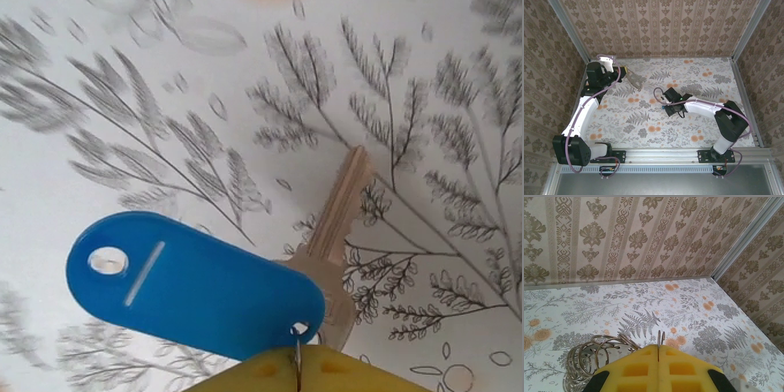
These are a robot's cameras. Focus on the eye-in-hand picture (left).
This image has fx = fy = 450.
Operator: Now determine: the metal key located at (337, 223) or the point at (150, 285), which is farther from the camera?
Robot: The metal key located at (337, 223).
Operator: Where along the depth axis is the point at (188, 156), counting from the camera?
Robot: 13.4 centimetres.
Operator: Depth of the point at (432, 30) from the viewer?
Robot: 12.7 centimetres.
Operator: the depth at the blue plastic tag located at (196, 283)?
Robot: 8.8 centimetres.
